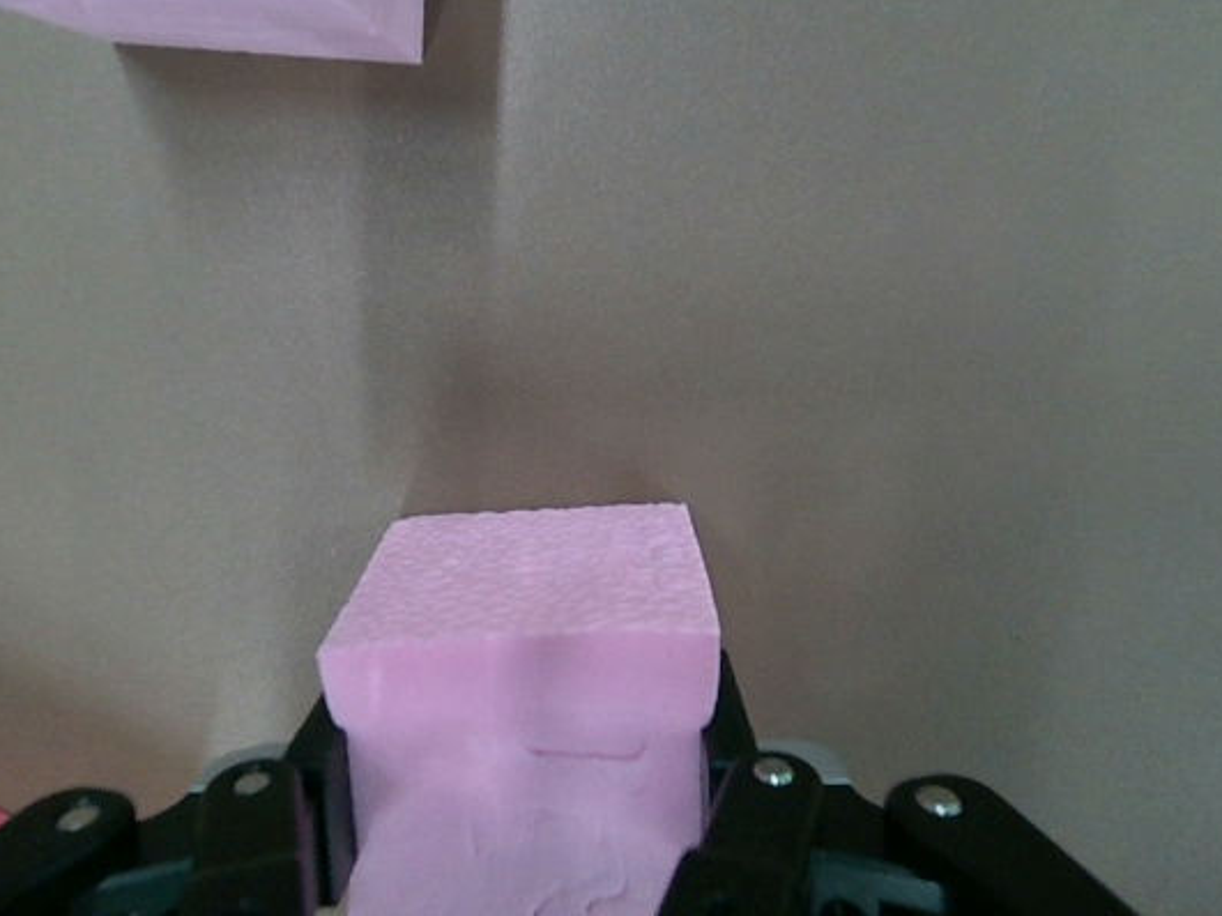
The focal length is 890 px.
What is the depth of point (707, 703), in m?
0.119
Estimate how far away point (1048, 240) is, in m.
0.170
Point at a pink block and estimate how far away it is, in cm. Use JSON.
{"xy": [521, 661], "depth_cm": 11.7}
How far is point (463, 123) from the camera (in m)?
0.164
